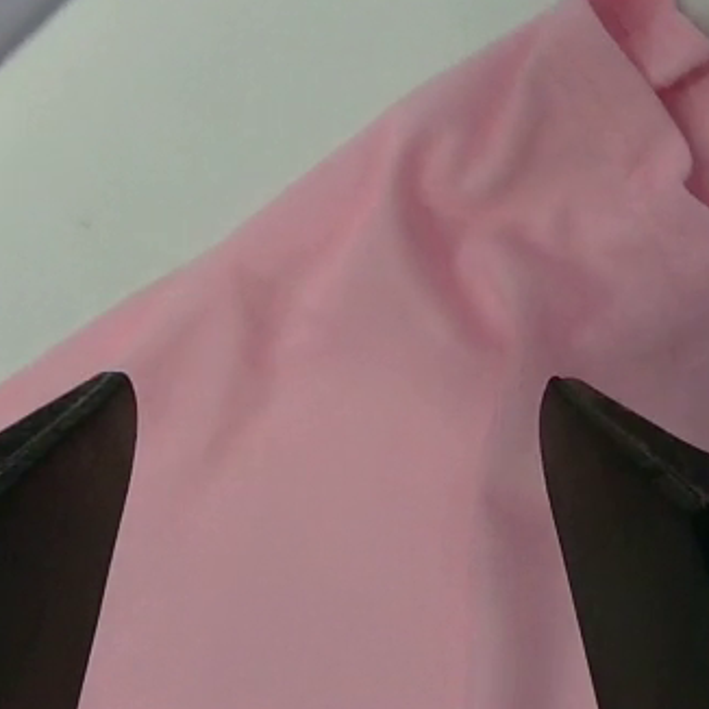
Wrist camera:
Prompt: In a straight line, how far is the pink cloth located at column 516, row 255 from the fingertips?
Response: The gap is 12.2 centimetres.

